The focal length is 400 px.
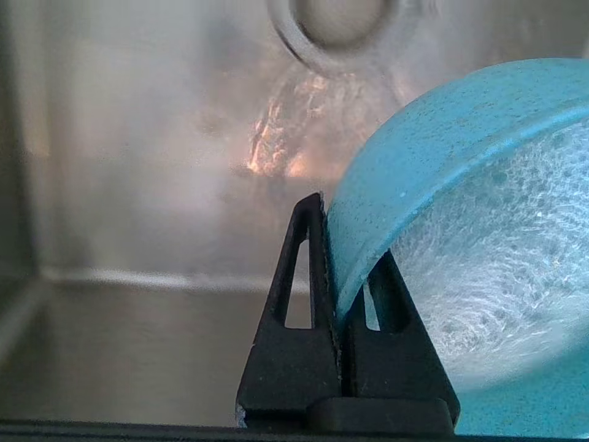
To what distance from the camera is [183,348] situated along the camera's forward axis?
325 millimetres

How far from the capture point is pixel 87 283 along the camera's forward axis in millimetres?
358

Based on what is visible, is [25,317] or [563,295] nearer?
[563,295]

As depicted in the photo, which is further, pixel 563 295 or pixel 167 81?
pixel 167 81

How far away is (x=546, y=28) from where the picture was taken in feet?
1.144

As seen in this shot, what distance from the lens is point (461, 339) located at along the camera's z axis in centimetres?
17.8

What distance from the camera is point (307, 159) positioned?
35.9 cm

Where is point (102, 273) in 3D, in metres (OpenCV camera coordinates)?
(-0.178, 0.048, 0.362)

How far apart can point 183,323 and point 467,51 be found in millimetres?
344

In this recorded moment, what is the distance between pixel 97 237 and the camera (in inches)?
13.81

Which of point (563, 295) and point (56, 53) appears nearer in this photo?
point (563, 295)

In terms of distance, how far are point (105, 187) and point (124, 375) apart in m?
0.155

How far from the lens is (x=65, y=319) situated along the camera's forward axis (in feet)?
1.059

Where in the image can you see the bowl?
(507,245)

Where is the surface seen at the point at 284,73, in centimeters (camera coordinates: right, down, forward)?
(-0.8, -12.2, 32.9)

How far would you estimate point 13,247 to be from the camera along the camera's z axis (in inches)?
12.25

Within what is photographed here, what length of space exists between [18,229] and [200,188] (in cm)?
14.9

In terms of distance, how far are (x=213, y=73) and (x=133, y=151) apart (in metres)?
0.093
